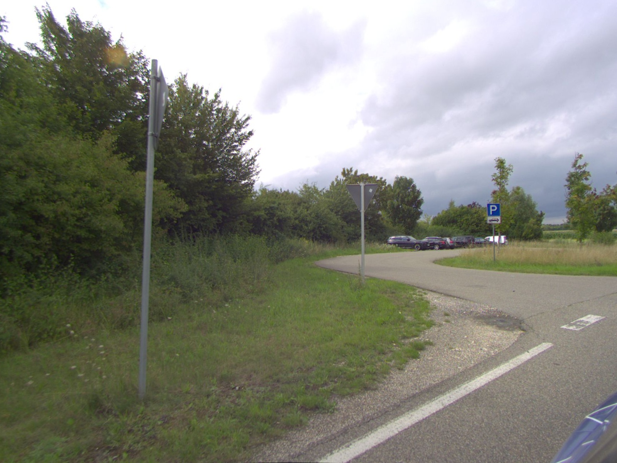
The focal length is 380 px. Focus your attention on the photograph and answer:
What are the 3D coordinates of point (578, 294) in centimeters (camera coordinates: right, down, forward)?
(608, 136, 895)

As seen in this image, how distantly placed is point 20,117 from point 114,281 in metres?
3.44

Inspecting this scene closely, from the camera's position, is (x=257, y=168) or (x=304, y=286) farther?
(x=257, y=168)

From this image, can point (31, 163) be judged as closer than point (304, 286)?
Yes

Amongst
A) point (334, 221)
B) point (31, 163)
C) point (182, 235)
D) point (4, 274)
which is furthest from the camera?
point (334, 221)

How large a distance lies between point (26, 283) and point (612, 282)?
1436 centimetres

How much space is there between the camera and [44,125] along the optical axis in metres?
8.93

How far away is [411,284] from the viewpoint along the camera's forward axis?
10674mm

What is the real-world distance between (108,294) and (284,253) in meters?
14.8

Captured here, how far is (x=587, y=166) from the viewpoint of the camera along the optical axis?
2460 centimetres

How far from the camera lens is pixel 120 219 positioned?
856 centimetres

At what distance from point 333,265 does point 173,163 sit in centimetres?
840

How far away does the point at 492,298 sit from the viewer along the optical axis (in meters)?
8.49

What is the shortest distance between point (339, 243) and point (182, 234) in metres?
18.1

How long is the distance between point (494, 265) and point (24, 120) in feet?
58.7

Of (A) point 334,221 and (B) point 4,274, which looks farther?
(A) point 334,221

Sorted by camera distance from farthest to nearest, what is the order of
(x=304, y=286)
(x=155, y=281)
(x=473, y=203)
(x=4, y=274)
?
(x=473, y=203) → (x=304, y=286) → (x=155, y=281) → (x=4, y=274)

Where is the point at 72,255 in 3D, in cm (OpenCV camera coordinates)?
(-525, 51, 829)

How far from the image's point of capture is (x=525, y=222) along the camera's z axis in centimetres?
7296

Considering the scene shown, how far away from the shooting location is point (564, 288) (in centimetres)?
1014

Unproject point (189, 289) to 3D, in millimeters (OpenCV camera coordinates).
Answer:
(-2575, 1214, 8198)

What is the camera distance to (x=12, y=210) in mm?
5947

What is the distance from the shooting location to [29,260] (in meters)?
6.41
